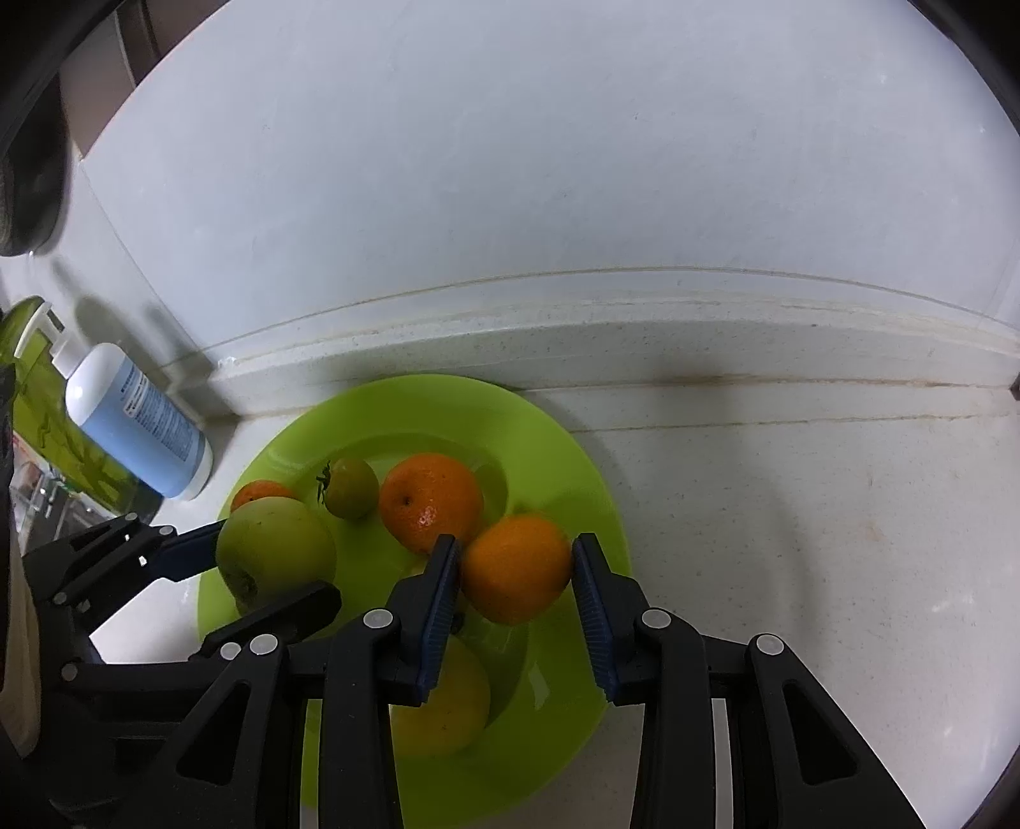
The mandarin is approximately 34 mm in width.
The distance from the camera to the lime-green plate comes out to 158 mm.
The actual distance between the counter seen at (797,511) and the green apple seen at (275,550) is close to 221 mm.
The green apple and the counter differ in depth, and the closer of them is the green apple.
